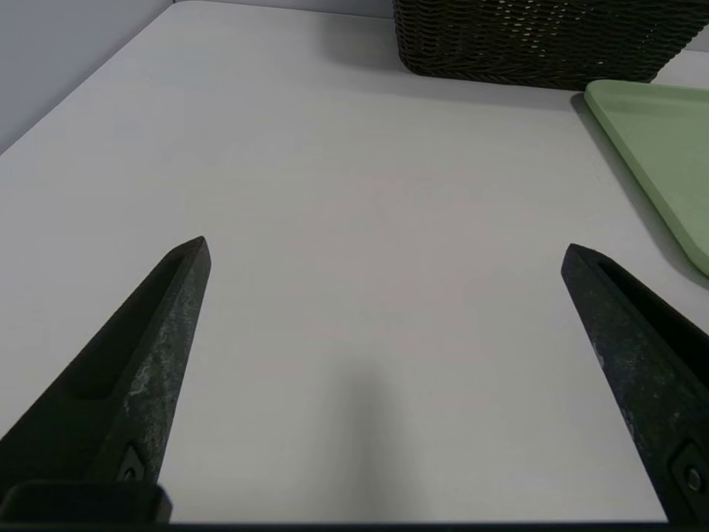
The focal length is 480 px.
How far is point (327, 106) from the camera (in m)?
0.39
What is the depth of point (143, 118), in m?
0.35
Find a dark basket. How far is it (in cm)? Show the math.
Position in the image: (544, 43)
Edges: (398, 45), (686, 45)
Apparent span = 686 − 398 = 288 px
True span ≈ 24.1 cm
Distance = focal length × true span / apparent span = 480 × 24.1 / 288 = 40.2 cm
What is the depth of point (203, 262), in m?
0.12
